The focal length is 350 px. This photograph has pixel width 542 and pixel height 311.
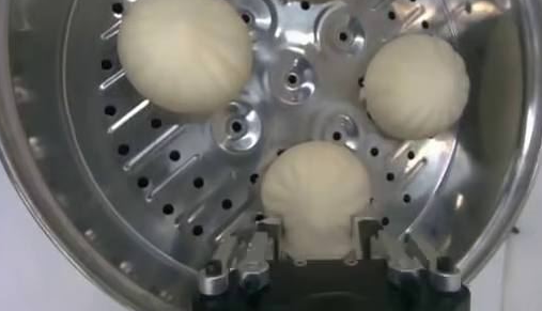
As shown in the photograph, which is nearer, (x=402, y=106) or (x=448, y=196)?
(x=402, y=106)

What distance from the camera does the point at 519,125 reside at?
210 millimetres

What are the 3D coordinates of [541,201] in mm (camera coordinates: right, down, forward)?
(371, 63, 451)

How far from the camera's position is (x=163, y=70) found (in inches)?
7.34

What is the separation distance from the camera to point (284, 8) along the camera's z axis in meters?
0.24

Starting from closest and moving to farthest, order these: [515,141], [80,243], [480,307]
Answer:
[80,243]
[515,141]
[480,307]

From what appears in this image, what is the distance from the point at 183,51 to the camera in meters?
0.18

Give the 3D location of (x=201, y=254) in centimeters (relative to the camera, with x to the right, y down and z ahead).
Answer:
(-4.4, 6.4, 23.3)

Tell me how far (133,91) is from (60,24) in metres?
0.05

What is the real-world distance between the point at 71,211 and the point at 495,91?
26.4 centimetres

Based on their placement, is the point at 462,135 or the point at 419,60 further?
the point at 462,135

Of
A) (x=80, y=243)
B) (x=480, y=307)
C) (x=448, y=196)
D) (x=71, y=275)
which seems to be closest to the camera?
(x=80, y=243)

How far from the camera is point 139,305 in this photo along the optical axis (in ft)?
0.55

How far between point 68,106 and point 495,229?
0.26m

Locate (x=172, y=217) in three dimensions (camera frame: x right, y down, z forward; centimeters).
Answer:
(-6.2, 3.9, 23.1)

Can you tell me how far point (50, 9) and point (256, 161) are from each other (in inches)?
5.64

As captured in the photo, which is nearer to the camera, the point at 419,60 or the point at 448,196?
the point at 419,60

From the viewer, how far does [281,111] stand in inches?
9.60

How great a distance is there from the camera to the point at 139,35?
7.26 inches

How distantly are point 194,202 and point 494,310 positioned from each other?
0.43 meters

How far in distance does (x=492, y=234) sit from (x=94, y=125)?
24.4 cm

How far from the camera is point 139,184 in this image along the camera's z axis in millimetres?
228

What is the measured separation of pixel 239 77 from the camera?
202mm
